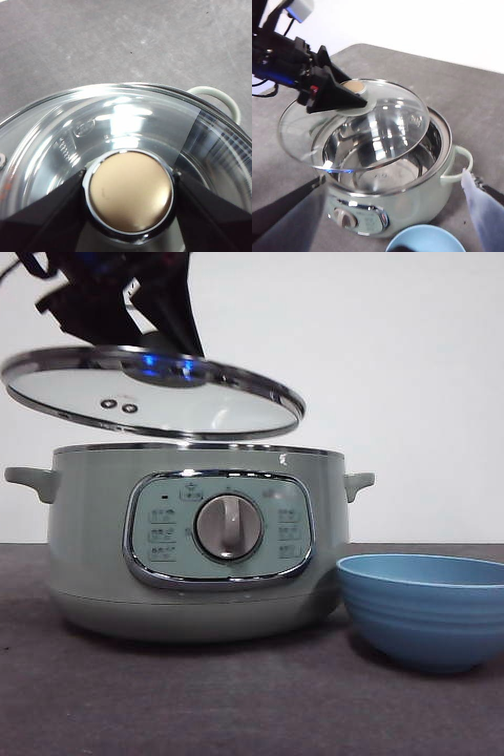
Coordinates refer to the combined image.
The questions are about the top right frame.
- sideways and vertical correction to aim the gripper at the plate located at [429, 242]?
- Shift 0.051 meters right and 0.230 meters down.
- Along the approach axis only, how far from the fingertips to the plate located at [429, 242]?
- It's 0.189 meters.
